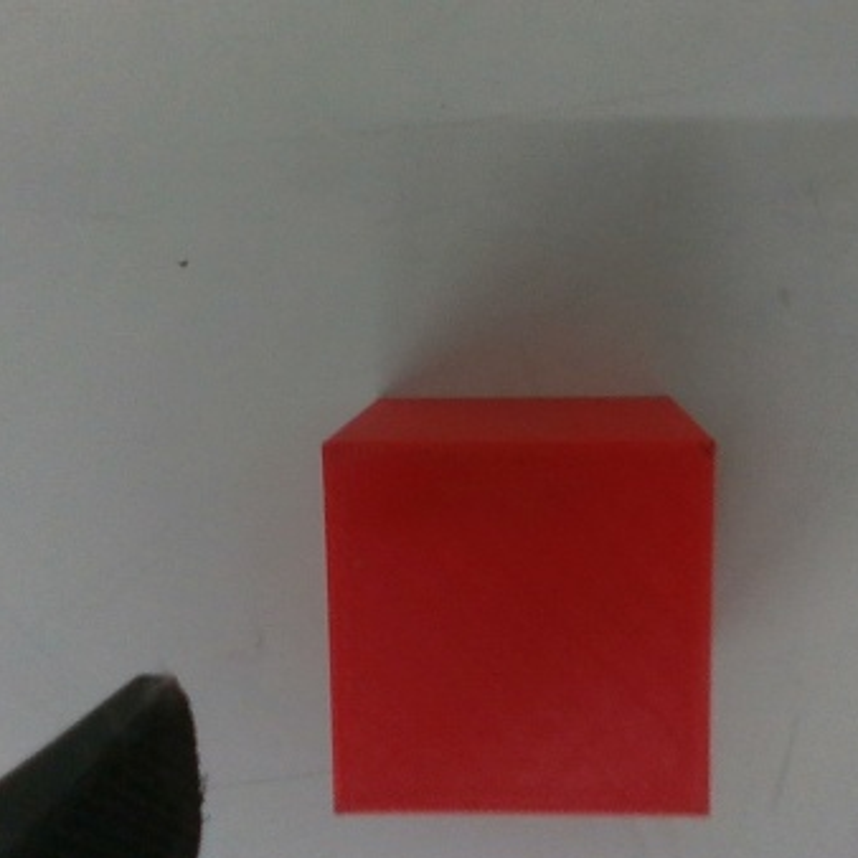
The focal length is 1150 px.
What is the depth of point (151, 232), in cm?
18.9
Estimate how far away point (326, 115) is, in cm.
18.5
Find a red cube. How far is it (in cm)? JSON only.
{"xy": [521, 605], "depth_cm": 14.8}
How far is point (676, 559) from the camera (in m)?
0.147
